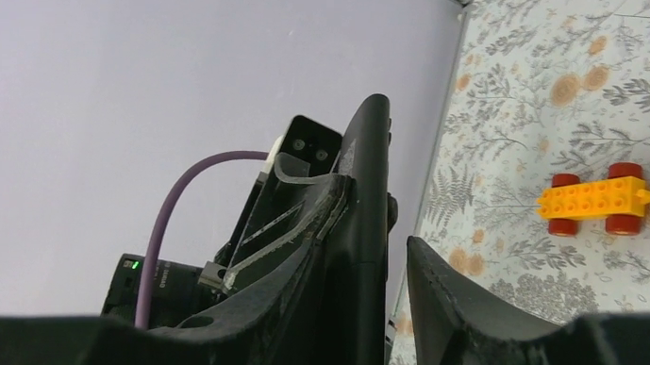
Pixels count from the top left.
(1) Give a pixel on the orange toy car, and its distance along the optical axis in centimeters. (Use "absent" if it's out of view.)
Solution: (595, 199), 36.9cm
